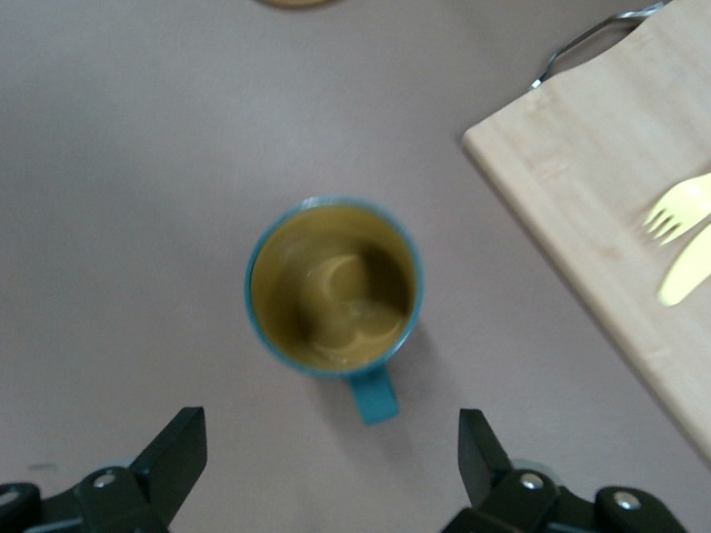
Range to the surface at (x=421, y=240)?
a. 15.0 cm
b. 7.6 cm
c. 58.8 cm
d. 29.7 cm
d. 29.7 cm
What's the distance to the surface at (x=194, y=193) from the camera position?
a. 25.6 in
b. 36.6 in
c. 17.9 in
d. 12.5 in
d. 12.5 in
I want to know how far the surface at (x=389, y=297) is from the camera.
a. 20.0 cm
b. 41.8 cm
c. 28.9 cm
c. 28.9 cm
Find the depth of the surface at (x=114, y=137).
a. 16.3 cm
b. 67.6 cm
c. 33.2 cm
c. 33.2 cm
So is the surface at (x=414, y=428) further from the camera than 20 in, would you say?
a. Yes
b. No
b. No
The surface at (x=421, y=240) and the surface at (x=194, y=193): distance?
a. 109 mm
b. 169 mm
b. 169 mm
